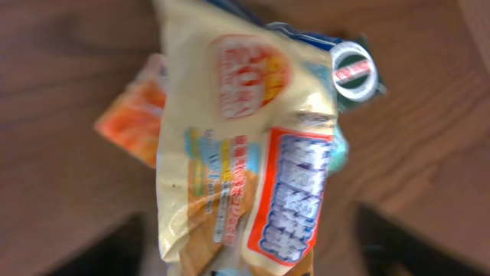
Question: how far left-right is the snack bag at <249, 123> relative to the hand
Answer: right by 3 millimetres

Question: How far must the jaws travel forward to reach the level of the snack bag at <249, 123>?
Answer: about 52 millimetres

Question: For the hand to aim right at the snack bag at <249, 123>, up or down according to its camera?
Answer: up

